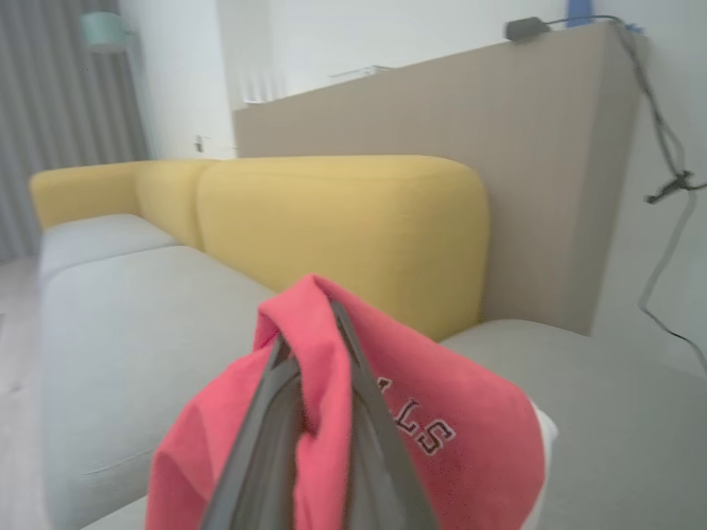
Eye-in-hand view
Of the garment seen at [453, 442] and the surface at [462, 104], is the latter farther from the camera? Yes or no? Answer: Yes
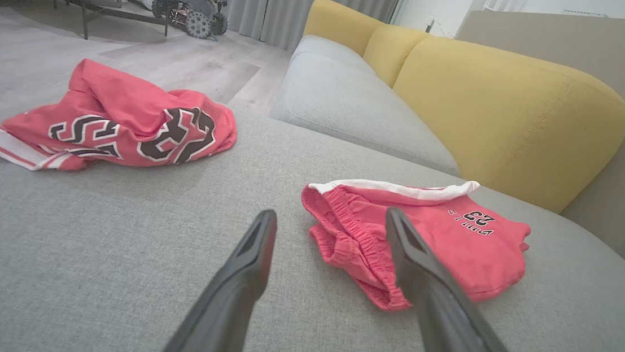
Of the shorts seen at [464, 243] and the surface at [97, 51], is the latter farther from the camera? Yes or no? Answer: Yes
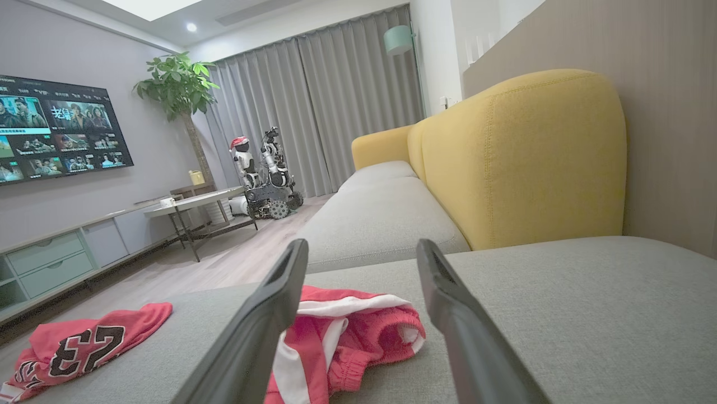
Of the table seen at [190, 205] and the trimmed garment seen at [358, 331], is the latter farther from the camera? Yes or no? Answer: No
